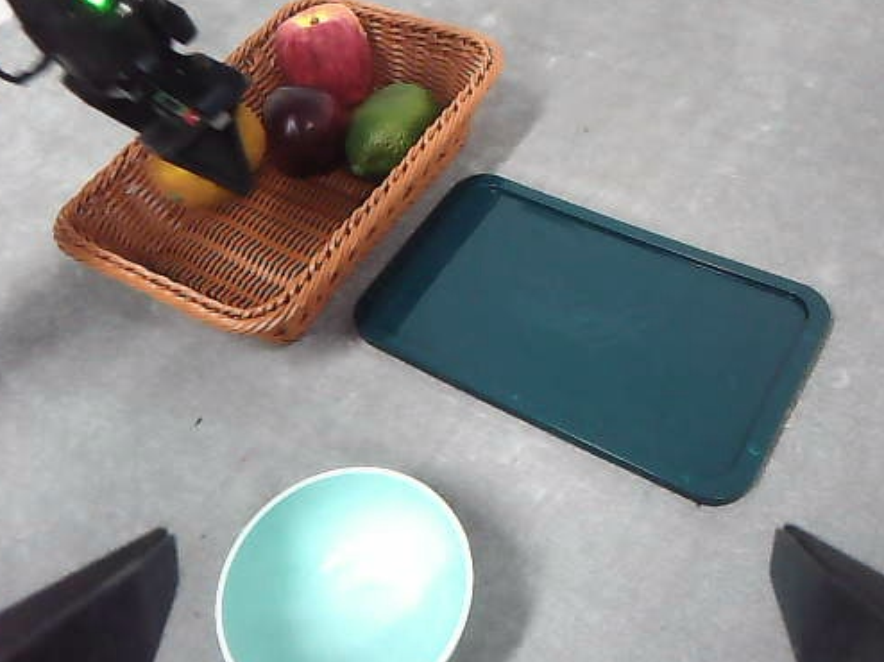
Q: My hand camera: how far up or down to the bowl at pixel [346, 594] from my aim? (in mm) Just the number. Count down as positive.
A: +201
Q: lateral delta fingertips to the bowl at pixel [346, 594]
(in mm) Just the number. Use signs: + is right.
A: -69
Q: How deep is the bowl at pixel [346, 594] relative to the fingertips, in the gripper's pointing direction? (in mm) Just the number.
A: 252
